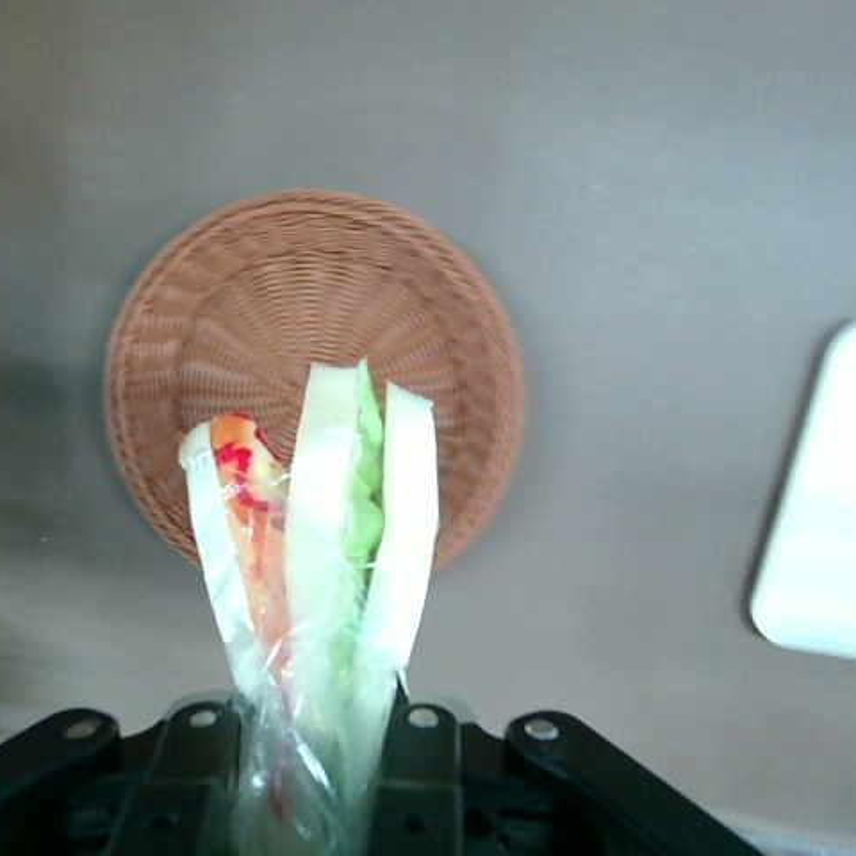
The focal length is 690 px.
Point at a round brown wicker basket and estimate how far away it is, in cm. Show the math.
Position in the image: (288, 280)
Edge pixels: (105, 372), (521, 381)
Apparent size = √((521 - 105)² + (381 - 372)²) = 416 px
Real size ≈ 29.0 cm
Depth = focal length × real size / apparent size = 690 × 29.0 / 416 = 48.1 cm
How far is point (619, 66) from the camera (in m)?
0.481
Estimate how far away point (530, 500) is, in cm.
55.1
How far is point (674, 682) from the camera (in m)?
0.582
